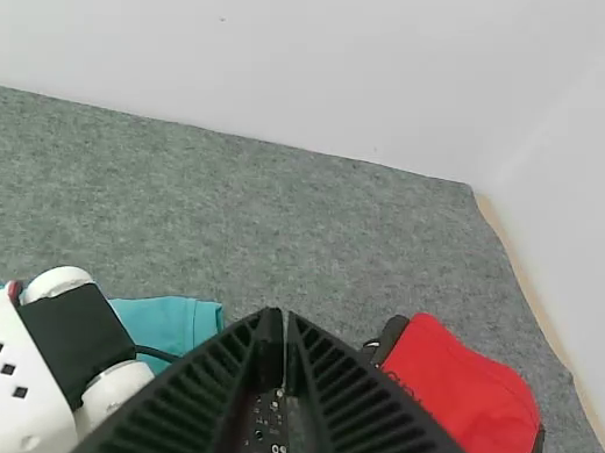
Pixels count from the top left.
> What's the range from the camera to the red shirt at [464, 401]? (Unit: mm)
419 mm
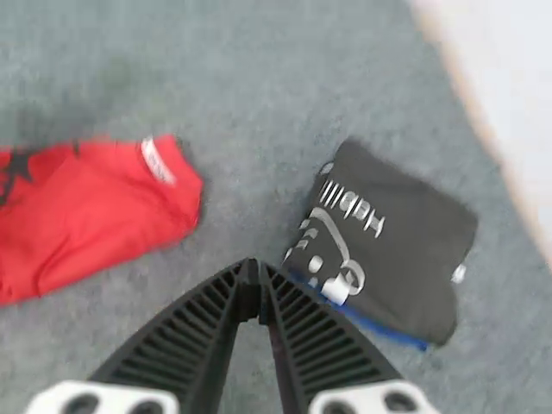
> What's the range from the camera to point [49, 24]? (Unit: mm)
397 mm
